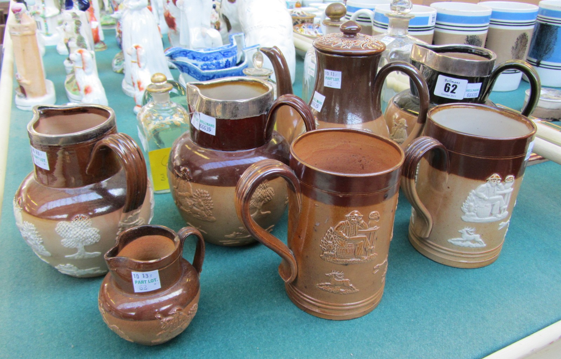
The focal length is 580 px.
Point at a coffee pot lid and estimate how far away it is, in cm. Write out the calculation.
Location: (349, 42)
Endpoints: (314, 40), (385, 45)
Apparent size = sqrt((385 - 314)**2 + (45 - 40)**2) = 71 px
True size ~ 7.7 cm
Depth = focal length * true size / apparent size = 580 * 7.7 / 71 = 62.9 cm
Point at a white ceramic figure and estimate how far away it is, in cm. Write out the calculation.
Location: (28, 61)
Endpoints: (17, 4), (36, 103)
Apparent size = sqrt((36 - 17)**2 + (103 - 4)**2) = 101 px
True size ~ 17.6 cm
Depth = focal length * true size / apparent size = 580 * 17.6 / 101 = 101.1 cm
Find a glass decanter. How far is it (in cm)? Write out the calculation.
Location: (160, 129)
Endpoints: (157, 192), (162, 74)
Apparent size = sqrt((162 - 157)**2 + (192 - 74)**2) = 118 px
True size ~ 16.3 cm
Depth = focal length * true size / apparent size = 580 * 16.3 / 118 = 80.1 cm
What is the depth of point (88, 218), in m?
0.584
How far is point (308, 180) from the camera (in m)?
0.532
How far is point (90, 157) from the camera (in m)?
0.584
